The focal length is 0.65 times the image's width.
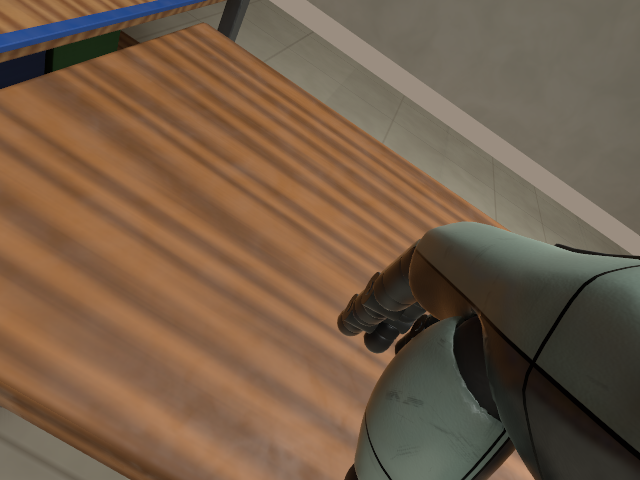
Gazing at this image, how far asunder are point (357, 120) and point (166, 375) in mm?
2552

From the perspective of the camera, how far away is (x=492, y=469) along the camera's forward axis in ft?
0.278

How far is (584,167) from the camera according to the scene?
12.915 ft

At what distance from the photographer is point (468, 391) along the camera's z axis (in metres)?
0.080

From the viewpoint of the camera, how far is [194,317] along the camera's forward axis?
38.9 centimetres

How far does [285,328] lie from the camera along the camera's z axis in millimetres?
430

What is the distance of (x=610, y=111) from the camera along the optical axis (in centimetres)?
361.4

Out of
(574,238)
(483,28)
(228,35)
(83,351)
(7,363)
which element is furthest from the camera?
(483,28)

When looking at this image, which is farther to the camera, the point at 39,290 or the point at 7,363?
the point at 39,290

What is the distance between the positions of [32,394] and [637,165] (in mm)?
4724

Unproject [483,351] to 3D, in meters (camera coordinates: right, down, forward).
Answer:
(0.032, 0.022, 0.081)

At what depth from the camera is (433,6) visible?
11.665 ft

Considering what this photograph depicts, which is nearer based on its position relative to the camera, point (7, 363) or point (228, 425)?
point (7, 363)

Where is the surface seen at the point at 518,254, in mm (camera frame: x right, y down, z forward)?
(42, 3, 89)

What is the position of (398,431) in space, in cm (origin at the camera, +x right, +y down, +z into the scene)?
(1.6, 4.0, 8.7)

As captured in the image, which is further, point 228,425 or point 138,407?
point 228,425

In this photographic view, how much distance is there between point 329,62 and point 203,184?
2904 millimetres

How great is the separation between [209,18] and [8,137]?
257.8 cm

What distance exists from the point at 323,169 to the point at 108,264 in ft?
1.195

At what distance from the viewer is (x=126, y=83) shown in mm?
559

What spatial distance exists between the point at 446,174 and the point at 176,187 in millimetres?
2601

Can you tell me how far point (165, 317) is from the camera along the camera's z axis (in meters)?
0.375

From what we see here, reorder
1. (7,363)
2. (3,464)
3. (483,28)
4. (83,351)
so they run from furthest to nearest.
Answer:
(483,28)
(3,464)
(83,351)
(7,363)
